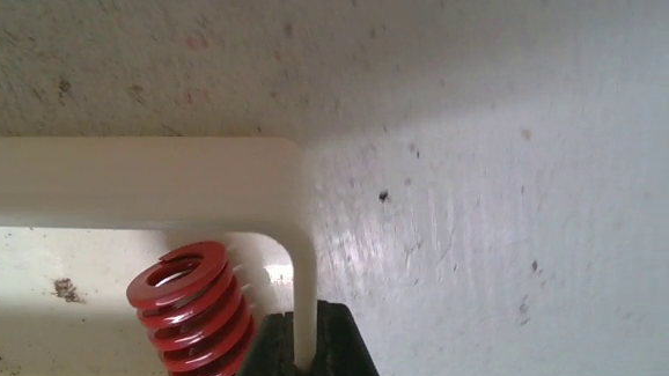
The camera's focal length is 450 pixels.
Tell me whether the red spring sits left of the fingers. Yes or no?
yes
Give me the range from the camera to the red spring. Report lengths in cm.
12.4
